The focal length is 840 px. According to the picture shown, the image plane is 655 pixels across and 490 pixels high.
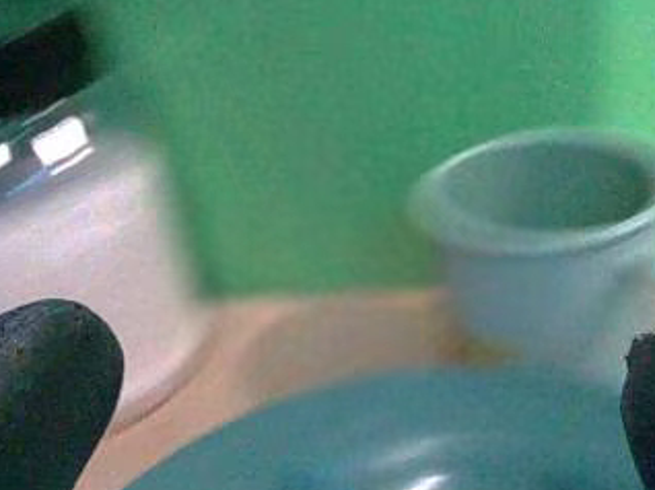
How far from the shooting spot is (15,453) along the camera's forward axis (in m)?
0.071

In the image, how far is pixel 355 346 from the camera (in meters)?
0.357

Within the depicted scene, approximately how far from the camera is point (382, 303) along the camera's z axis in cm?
38.2

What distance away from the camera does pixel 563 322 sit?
0.268 meters

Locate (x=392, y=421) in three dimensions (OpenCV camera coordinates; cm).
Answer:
(2.1, 5.8, 27.1)

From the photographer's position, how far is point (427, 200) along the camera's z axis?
297 mm

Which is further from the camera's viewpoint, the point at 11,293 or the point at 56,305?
the point at 11,293

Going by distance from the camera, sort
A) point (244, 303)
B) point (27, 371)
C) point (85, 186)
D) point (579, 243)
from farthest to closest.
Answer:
point (244, 303)
point (85, 186)
point (579, 243)
point (27, 371)

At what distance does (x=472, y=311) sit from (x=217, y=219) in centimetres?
14.8

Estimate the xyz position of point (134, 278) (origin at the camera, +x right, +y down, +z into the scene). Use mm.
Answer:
(-75, 13, 321)

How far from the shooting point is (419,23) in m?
0.332

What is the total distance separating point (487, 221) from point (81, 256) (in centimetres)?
15.3

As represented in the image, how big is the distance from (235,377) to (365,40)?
14.8 centimetres

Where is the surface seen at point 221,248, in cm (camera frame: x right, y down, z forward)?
(-5.1, 0.2, 39.4)

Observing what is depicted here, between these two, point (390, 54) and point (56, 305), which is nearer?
point (56, 305)

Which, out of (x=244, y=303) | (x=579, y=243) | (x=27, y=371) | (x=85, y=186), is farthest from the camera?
(x=244, y=303)

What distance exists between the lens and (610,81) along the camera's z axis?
334 mm

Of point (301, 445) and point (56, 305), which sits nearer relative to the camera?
point (56, 305)

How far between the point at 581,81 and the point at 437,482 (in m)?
0.171

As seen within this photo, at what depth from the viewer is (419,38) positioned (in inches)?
13.19

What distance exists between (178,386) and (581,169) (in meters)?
0.182

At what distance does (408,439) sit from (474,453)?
21 millimetres

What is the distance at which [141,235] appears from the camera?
0.322 m
